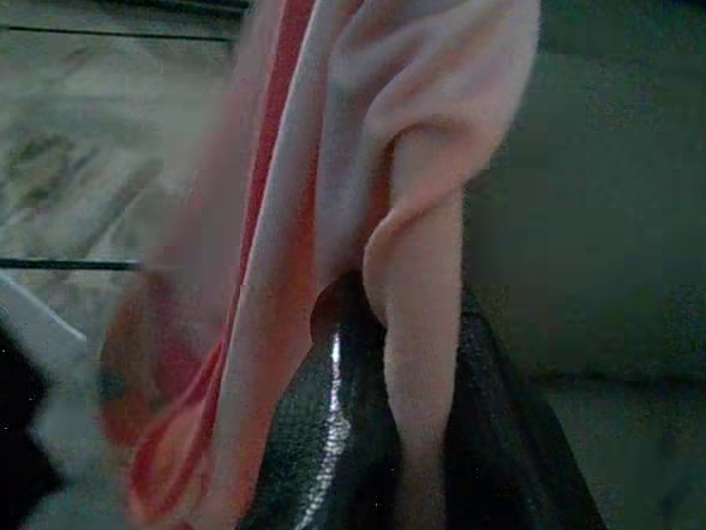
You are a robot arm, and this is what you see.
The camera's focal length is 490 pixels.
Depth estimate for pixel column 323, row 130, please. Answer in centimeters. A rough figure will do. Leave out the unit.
9
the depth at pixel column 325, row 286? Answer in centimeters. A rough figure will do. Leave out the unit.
9
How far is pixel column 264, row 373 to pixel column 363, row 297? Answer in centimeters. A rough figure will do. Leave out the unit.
4
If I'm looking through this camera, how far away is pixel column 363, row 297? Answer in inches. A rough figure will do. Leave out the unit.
3
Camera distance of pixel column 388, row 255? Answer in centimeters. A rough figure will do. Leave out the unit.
6
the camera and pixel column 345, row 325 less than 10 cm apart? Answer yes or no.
Yes.
